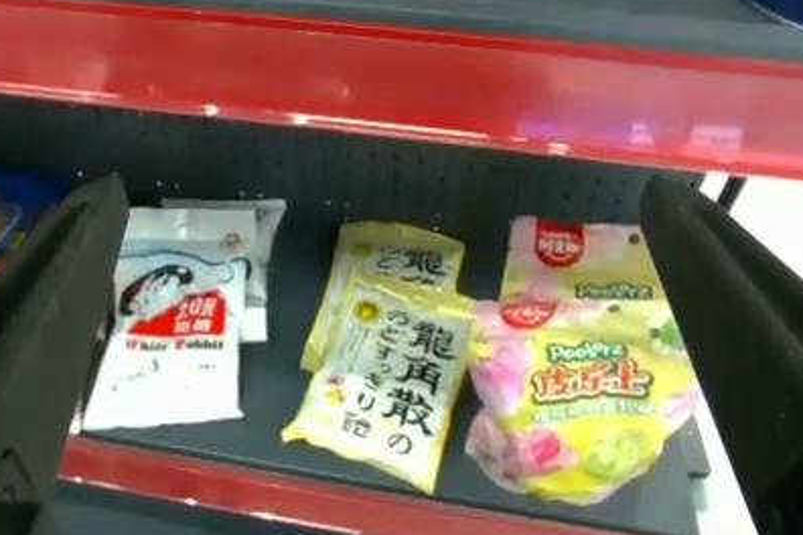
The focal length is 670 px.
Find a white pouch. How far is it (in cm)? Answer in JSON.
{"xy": [171, 363], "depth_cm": 59.4}
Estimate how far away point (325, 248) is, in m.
0.72
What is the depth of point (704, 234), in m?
0.10
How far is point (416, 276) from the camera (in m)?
0.67
